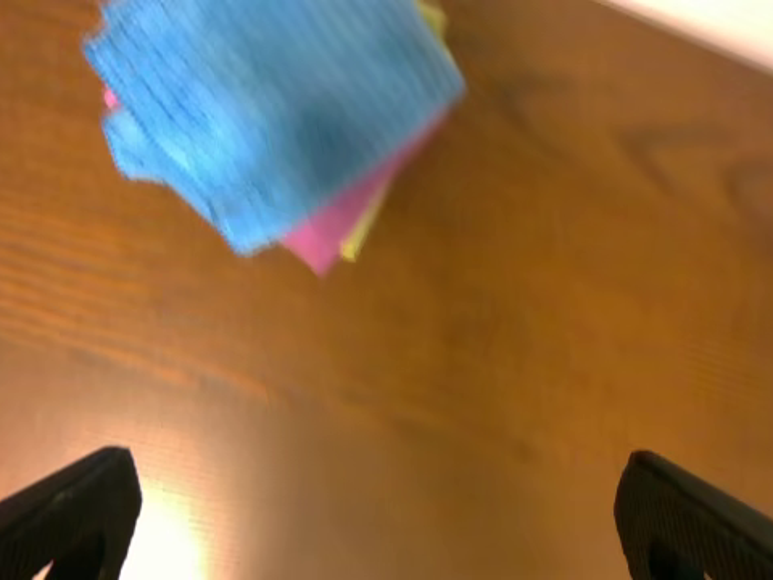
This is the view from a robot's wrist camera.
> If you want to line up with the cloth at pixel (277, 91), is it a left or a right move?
left
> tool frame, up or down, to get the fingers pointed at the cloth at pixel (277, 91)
up
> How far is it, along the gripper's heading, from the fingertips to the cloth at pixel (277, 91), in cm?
19.6
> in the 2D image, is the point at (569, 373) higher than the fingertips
yes
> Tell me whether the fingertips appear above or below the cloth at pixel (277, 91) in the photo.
below
